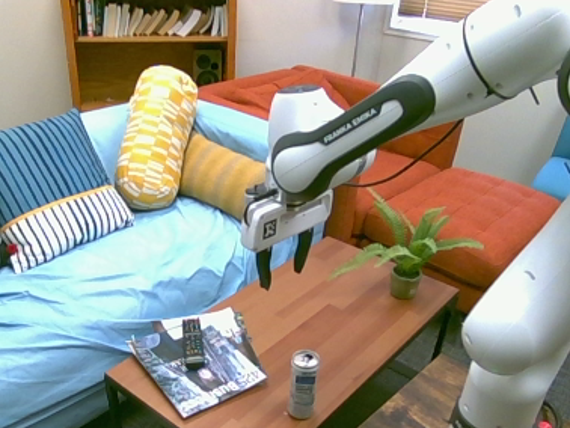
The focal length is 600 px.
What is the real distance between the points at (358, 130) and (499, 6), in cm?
19.8
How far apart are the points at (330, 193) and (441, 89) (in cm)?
36.8
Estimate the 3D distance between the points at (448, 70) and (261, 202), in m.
0.362
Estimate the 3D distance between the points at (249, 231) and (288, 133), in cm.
16.7
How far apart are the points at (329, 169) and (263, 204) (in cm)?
19.3
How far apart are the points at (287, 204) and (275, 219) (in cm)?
3.2
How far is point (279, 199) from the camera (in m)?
0.985
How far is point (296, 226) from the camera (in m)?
1.045
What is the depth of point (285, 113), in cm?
90.6
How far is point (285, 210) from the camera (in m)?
1.005
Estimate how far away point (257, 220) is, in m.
0.969
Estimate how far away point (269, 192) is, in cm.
98.2
